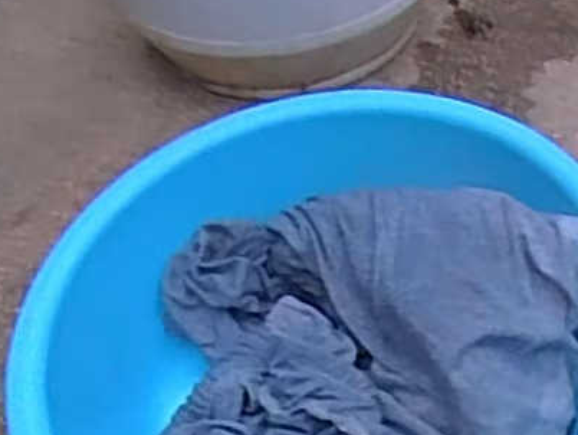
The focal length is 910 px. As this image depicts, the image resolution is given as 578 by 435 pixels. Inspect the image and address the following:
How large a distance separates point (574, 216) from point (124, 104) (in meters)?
0.472

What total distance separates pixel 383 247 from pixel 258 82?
0.967ft

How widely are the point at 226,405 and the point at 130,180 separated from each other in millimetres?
161

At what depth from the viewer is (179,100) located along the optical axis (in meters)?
0.857

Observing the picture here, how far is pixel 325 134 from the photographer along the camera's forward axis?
24.75 inches

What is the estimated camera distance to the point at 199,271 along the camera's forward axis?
627 millimetres

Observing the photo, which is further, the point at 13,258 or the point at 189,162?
the point at 13,258

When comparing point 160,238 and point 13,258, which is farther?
point 13,258

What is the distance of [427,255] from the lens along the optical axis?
0.537 meters

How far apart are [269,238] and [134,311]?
0.324ft

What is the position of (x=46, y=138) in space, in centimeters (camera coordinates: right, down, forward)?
(-21.1, -7.1, 86.0)

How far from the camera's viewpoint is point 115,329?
61.5cm

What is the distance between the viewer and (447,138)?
0.607 m

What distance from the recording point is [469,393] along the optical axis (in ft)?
1.657

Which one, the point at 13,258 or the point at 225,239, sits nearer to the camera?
the point at 225,239

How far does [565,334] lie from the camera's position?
52.3 centimetres

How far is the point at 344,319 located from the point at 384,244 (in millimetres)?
57

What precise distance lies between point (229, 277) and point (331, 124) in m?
0.123

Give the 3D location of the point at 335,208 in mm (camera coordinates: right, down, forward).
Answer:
(32, -6, 612)

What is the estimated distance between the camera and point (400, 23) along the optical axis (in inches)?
31.28

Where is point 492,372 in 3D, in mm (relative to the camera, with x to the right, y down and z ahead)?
(117, 89, 513)
